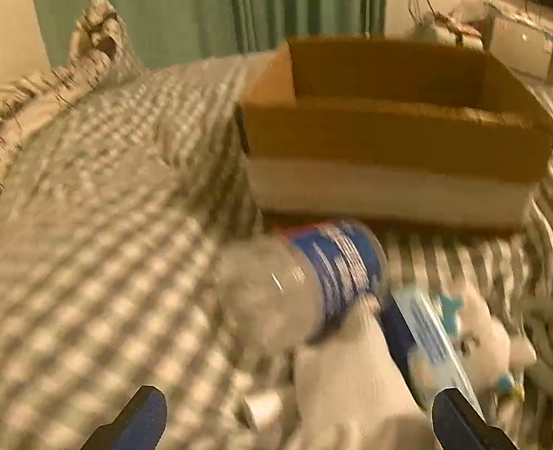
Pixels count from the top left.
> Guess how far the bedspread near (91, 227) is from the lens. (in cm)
The camera is 19.6cm from the bedspread near (91, 227).
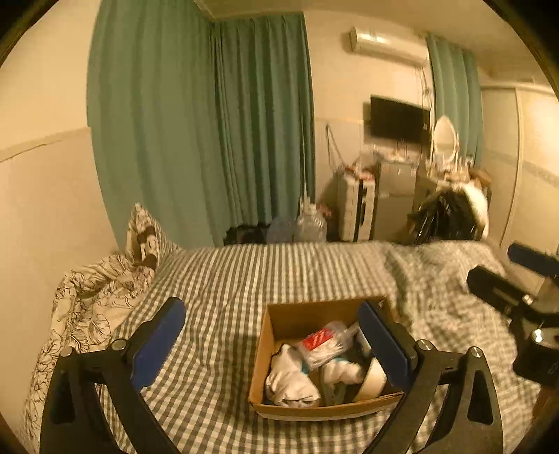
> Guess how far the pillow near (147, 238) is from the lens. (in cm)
The camera is 49.5cm from the pillow near (147, 238).
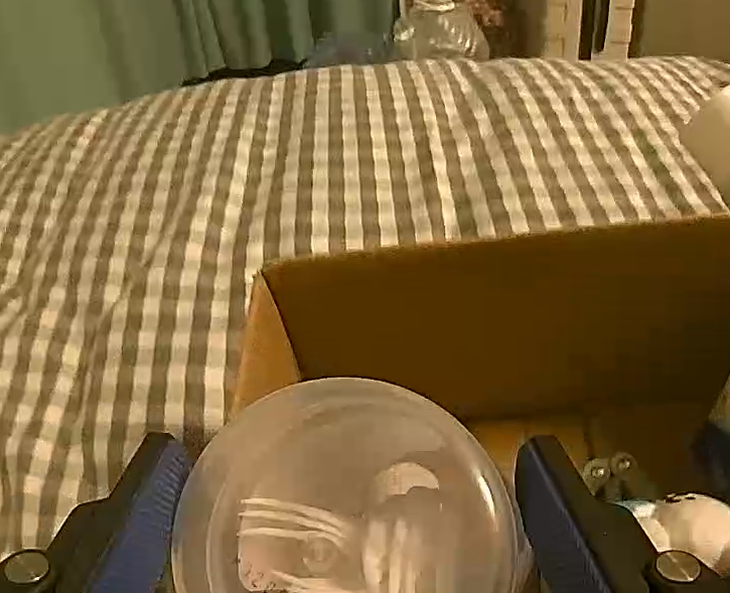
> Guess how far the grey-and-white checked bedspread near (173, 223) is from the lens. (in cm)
The camera is 36.0cm from the grey-and-white checked bedspread near (173, 223).
